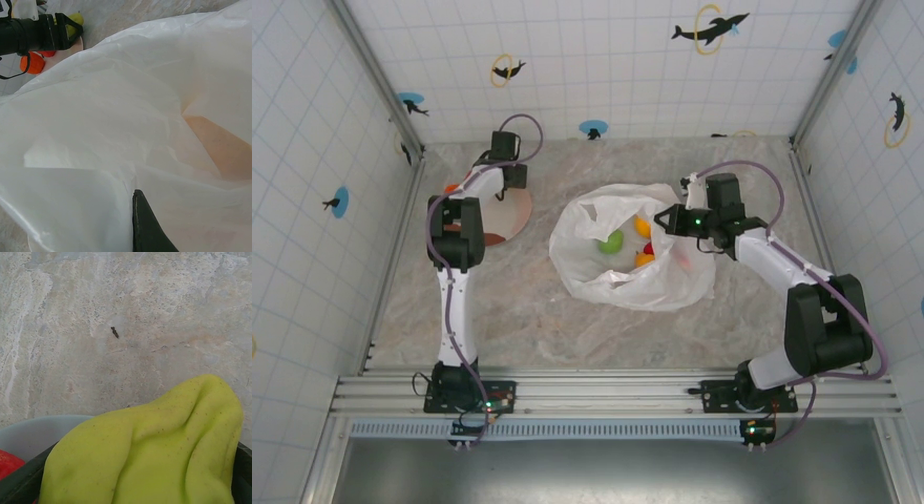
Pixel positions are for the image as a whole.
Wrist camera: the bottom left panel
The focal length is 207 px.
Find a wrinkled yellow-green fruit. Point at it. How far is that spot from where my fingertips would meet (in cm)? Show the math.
Where the fingertips would meet: pixel (146, 449), depth ≈ 9.6 cm
Wrinkled yellow-green fruit: pixel (151, 446), depth ≈ 6.7 cm
Ahead = object depth − fingertip depth = 6.7 − 9.6 = -2.9 cm
Right of the fingertips ≈ 0.1 cm
Down from the fingertips ≈ -1.1 cm
Straight-line distance = √(ahead² + right² + down²) = √((-2.9)² + 0.1² + (-1.1)²) = 3.1 cm
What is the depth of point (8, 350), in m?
0.149
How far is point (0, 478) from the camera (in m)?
0.086
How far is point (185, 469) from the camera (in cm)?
6.6
